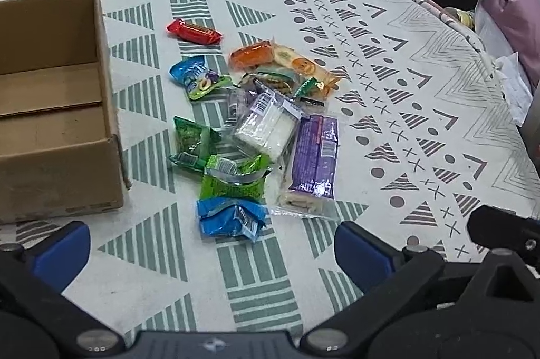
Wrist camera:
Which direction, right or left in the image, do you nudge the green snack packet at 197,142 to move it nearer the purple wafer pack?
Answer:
Right
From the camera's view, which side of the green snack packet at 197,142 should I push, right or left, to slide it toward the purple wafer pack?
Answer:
Left
